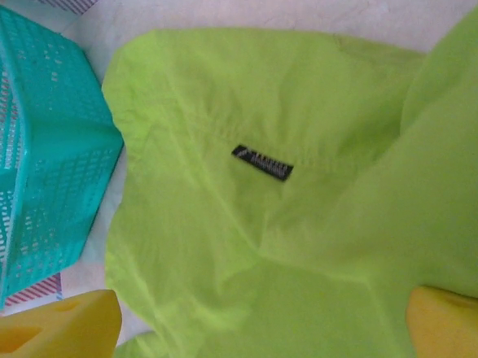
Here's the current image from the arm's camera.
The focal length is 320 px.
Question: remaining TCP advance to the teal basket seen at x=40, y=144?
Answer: About 19.4 centimetres along the axis.

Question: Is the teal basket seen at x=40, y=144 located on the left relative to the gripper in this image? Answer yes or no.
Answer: Yes

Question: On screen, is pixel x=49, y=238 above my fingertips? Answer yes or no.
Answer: Yes.

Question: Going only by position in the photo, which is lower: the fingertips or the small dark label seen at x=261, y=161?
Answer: In the photo, the fingertips appear lower than the small dark label seen at x=261, y=161.

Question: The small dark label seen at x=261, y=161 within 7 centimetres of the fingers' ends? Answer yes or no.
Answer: No

